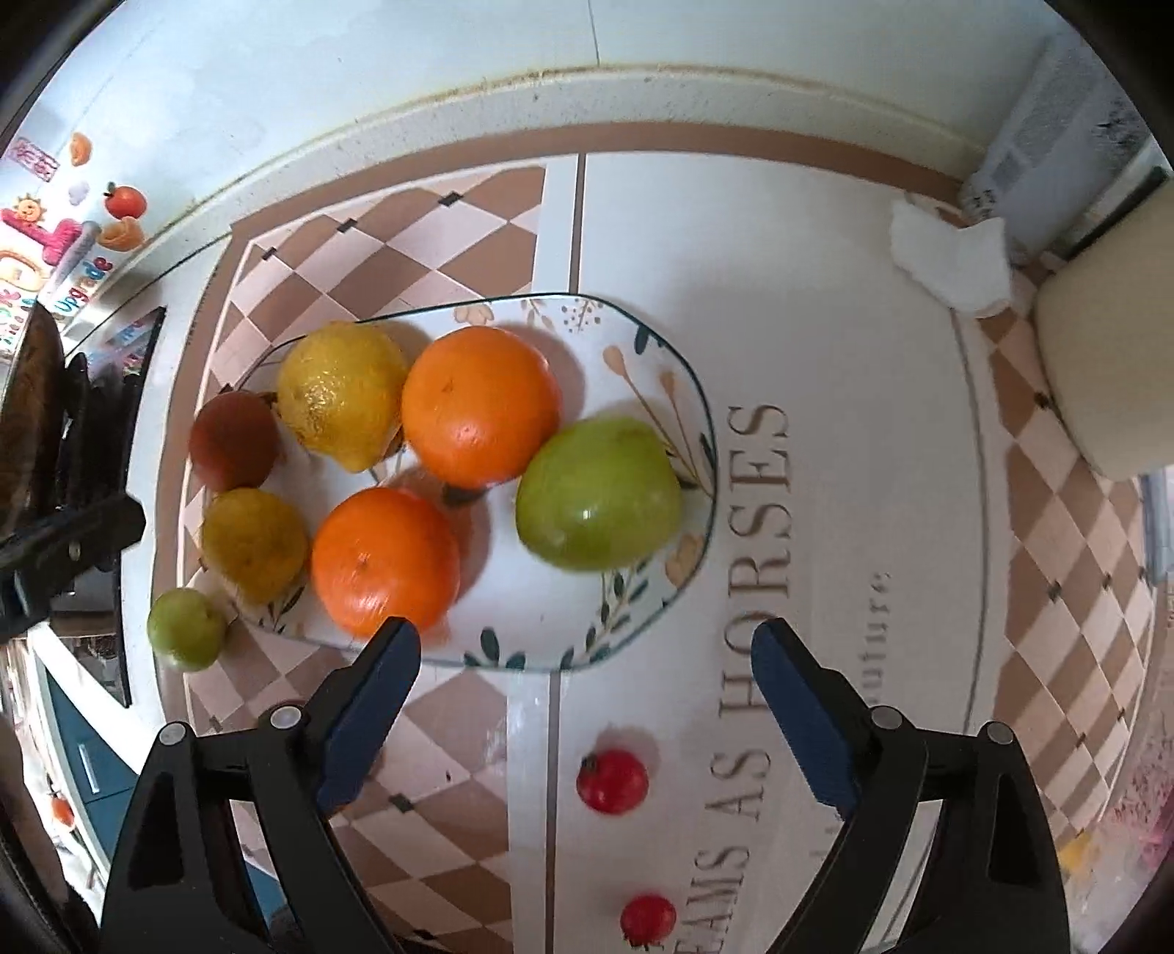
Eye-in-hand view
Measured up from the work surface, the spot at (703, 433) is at 29mm.
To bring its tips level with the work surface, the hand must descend 69mm.
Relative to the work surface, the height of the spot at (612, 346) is 21mm.
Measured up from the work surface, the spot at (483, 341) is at 55mm.
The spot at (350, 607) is 56mm above the work surface.
